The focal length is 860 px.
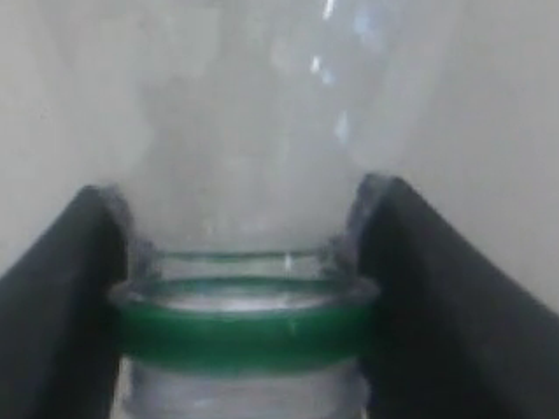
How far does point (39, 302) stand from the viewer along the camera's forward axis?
3.69 inches

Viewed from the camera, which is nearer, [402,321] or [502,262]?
[402,321]

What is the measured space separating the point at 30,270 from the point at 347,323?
38 millimetres

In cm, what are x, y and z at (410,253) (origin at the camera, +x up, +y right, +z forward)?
(-0.5, 1.5, 10.3)

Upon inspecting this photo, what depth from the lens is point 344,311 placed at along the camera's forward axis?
0.106 m

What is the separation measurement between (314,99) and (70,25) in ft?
0.158

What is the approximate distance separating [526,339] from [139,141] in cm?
8.5

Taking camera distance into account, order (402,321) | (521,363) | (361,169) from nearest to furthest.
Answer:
(521,363) → (402,321) → (361,169)

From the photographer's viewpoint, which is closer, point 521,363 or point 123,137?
point 521,363

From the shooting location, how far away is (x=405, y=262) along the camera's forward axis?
105 mm

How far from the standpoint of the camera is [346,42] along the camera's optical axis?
0.489 feet

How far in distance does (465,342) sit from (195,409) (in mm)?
37

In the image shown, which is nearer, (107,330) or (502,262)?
(107,330)

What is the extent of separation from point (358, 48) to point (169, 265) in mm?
58

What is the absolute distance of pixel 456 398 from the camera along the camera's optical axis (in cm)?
8.8

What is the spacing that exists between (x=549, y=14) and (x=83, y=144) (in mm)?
86

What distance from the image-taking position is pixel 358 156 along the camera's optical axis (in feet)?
0.492

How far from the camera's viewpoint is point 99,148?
0.512ft

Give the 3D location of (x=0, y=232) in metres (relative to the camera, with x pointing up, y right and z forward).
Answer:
(-0.004, -0.051, 0.159)

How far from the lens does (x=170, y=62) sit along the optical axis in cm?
14.9

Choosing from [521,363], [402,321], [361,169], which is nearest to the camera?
[521,363]

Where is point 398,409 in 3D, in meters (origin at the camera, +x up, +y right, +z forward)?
(-0.023, 0.014, 0.109)

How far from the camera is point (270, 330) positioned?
0.101 meters
